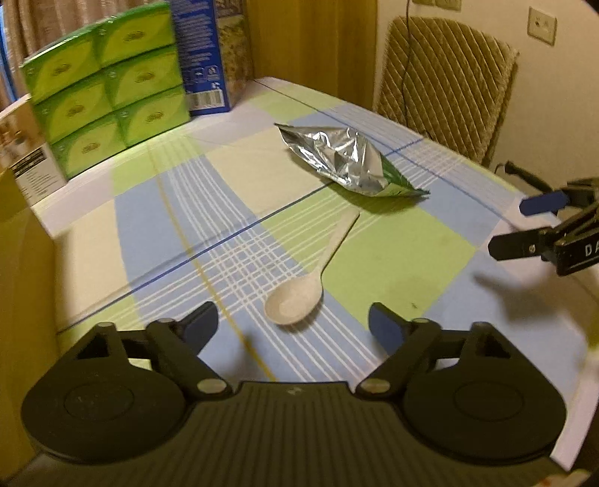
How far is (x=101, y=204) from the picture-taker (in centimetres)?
31.6

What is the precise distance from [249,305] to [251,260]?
0.149 feet

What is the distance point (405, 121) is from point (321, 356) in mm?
845

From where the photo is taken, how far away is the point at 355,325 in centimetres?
19.6

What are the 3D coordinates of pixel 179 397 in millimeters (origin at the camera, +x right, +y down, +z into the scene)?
(-26, 37, 53)

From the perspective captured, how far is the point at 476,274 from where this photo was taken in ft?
0.706

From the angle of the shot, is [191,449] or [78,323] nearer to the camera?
[191,449]

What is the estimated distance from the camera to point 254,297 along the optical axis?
21.8cm

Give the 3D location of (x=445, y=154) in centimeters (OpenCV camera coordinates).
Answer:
(22.6, -12.5, 36.1)

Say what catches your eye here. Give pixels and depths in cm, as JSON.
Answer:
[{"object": "foil pouch", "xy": [347, 160], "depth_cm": 28.2}, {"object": "spoon", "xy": [299, 295], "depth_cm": 21.4}, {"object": "checked tablecloth", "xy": [393, 255], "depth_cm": 23.9}]

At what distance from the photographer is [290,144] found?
0.323 meters

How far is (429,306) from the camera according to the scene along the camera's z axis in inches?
7.87

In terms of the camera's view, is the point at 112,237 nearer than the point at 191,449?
No

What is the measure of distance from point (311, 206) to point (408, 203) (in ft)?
0.351

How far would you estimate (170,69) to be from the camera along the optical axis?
0.379m

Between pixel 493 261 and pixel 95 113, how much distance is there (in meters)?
0.585

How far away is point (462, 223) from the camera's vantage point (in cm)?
26.1

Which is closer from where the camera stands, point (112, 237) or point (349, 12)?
point (112, 237)
